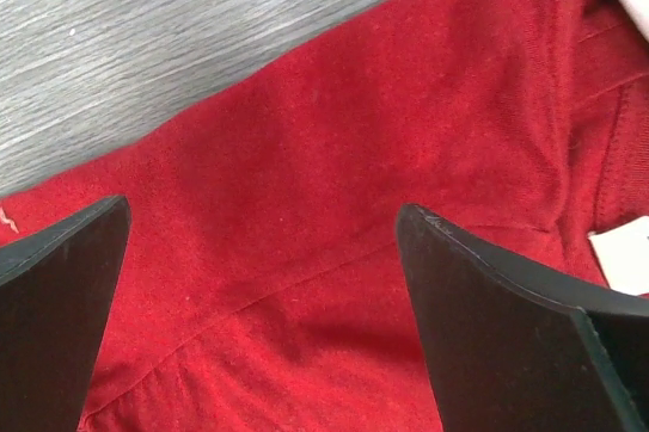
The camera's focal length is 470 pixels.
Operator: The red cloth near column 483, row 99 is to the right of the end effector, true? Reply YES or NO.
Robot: YES
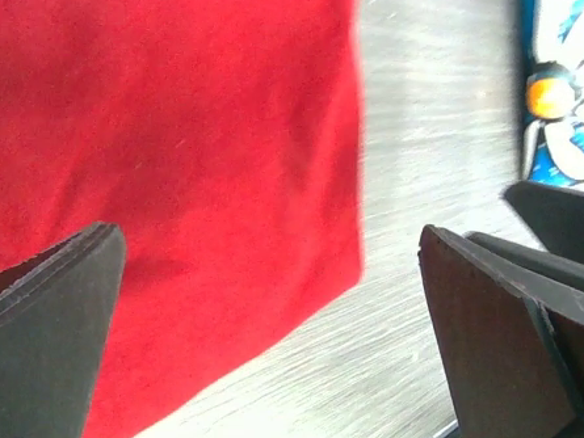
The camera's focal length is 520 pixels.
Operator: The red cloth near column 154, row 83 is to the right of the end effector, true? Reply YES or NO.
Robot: NO
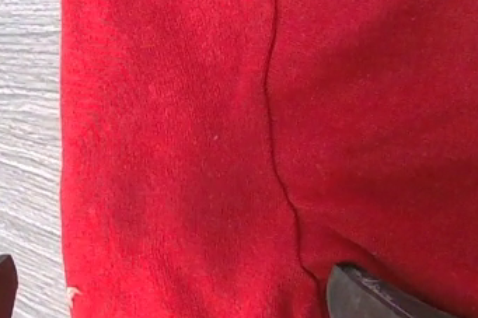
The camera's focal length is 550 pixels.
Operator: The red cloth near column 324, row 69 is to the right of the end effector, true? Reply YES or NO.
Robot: YES
